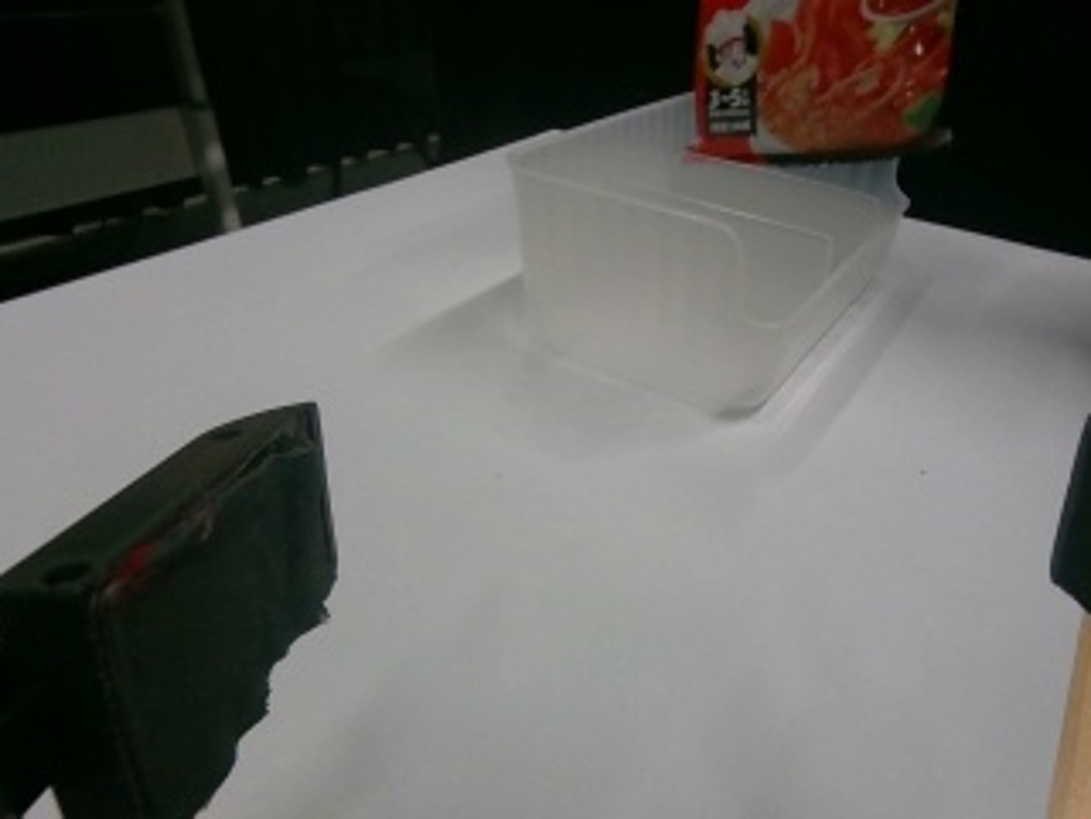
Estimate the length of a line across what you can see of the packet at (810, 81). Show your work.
Actual span ≈ 13.7 cm
Edge pixels: (697, 81), (942, 81)
Apparent span = 942 - 697 = 245 px
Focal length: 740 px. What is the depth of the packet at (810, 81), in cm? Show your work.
Distance from the camera = focal length · actual span / apparent span = 740 · 13.7 / 245 = 41.4 cm
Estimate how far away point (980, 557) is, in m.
0.27
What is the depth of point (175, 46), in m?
1.52
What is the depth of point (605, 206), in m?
0.30
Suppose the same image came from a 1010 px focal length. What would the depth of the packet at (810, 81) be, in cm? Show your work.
Distance from the camera = focal length · actual span / apparent span = 1010 · 13.7 / 245 = 56.5 cm
